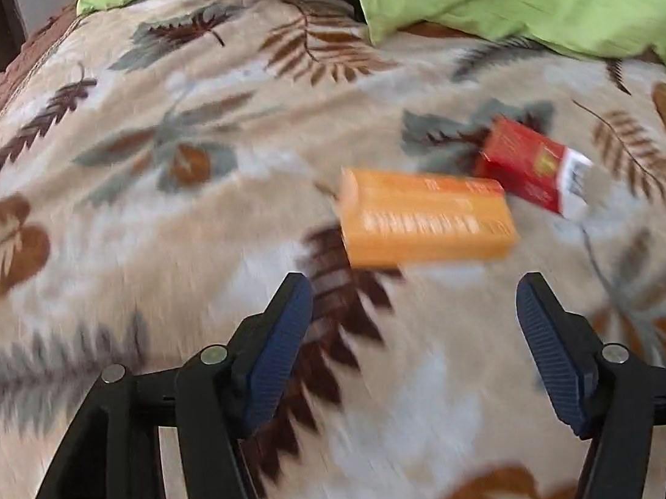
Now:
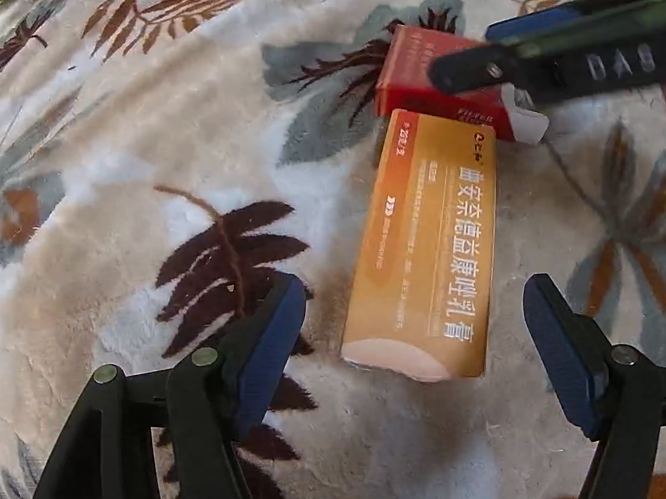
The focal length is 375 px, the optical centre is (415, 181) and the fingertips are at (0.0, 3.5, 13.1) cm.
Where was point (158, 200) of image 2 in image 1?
[315, 193]
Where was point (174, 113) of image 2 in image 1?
[334, 139]
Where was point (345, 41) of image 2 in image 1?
[462, 122]
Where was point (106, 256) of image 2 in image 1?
[267, 214]
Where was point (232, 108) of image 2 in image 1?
[376, 148]
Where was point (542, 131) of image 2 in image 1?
[583, 216]
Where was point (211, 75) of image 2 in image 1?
[365, 121]
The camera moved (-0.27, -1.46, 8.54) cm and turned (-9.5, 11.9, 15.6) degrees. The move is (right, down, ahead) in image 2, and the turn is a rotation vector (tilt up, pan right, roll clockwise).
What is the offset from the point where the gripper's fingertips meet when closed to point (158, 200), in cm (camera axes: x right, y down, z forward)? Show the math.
In image 1: (315, 193)
Lens distortion: too large to triangulate
Depth by eye ~ 13.3 cm
Right of the camera ~ -11.0 cm
Down from the camera ~ 0.8 cm
Offset = (right, down, depth) - fingertips = (-11.0, 0.8, 13.3) - (0.0, 3.5, 13.1) = (-11.0, -2.7, 0.2) cm
Would the fingertips close on that exact spot? no
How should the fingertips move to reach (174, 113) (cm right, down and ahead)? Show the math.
In image 1: (334, 139)
Lens distortion: too large to triangulate
Depth by eye ~ 15.9 cm
Right of the camera ~ -12.1 cm
Down from the camera ~ -3.4 cm
Offset = (right, down, depth) - fingertips = (-12.1, -3.4, 15.9) - (0.0, 3.5, 13.1) = (-12.1, -6.9, 2.8) cm
Would the fingertips close on that exact spot? no
